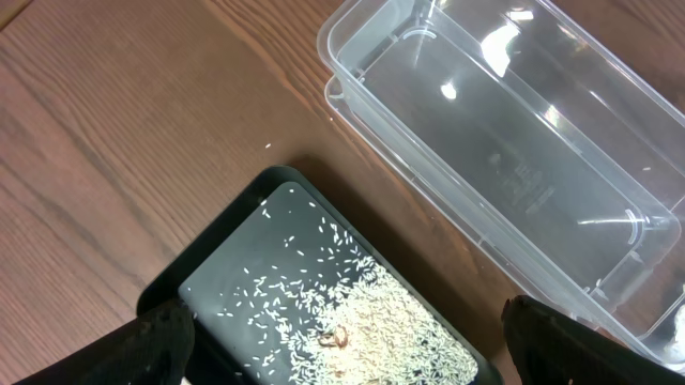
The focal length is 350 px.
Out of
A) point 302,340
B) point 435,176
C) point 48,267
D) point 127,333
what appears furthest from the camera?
point 48,267

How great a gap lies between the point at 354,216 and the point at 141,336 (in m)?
0.263

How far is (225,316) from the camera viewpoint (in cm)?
32.6

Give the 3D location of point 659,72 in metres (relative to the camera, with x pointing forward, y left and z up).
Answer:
(0.330, -0.302, 0.116)

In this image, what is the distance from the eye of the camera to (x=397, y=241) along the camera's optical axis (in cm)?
32.7

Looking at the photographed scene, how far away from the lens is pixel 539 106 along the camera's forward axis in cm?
33.0

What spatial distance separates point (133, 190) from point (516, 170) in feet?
1.228

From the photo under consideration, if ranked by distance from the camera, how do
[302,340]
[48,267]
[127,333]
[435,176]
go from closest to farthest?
[127,333] < [435,176] < [302,340] < [48,267]

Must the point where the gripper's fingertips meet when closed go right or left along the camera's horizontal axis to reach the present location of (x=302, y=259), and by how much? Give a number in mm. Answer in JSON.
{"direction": "left", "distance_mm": 39}

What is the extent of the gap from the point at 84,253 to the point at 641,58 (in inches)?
22.78

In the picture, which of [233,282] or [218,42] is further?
[218,42]

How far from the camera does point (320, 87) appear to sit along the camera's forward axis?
34.3 cm

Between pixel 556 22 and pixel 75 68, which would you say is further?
pixel 75 68

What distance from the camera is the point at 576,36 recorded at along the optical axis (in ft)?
1.092

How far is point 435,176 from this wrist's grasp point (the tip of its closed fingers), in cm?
21.6

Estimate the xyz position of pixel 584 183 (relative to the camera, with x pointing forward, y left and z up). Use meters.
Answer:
(0.322, -0.224, 0.010)

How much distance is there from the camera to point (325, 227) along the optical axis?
327 millimetres

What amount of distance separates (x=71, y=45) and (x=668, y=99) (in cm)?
60.2

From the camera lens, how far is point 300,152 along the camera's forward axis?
0.339m

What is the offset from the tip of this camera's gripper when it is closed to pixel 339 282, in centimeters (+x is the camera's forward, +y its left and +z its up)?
(22.7, 0.4, -4.9)

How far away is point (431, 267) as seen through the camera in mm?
324

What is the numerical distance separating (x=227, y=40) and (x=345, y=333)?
31.1 cm

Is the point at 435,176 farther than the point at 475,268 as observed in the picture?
No

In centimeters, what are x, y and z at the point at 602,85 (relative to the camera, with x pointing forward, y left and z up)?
(32.9, -24.6, 10.4)

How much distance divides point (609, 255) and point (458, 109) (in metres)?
0.192

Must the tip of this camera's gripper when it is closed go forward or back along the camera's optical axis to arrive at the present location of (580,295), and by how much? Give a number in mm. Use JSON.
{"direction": "forward", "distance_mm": 145}

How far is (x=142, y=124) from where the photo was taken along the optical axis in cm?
35.0
